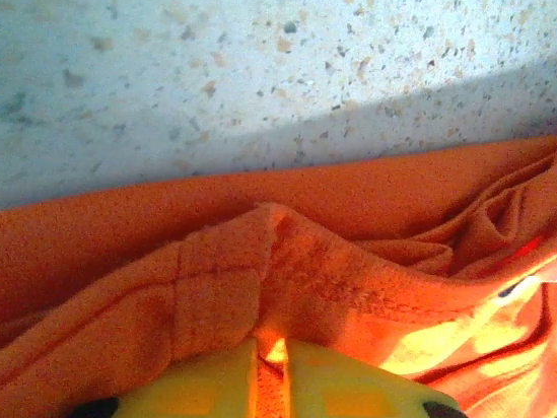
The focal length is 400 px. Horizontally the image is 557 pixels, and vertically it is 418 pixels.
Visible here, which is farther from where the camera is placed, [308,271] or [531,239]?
[531,239]

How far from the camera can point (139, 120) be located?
0.070 m

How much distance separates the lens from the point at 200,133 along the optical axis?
77mm

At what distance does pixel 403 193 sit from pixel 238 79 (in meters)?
0.051

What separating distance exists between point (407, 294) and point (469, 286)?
1.9 cm

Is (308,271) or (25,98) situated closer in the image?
(25,98)

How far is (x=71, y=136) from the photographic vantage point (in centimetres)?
6.4

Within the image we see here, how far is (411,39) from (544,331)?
117 mm

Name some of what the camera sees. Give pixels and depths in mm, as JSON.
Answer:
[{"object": "stitched hem", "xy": [325, 277], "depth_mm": 83}]

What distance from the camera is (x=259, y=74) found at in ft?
0.260

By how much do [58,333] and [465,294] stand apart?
89 millimetres

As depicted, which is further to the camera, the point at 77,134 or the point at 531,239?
the point at 531,239

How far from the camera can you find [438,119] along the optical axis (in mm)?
116

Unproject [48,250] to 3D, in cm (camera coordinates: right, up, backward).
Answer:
(-3.8, -0.7, -6.3)

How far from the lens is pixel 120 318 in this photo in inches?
2.49

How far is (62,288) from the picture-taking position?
66 millimetres

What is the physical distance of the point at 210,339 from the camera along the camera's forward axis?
7.6cm

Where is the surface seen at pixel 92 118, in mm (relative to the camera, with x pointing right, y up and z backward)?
(-31, 15, -65)
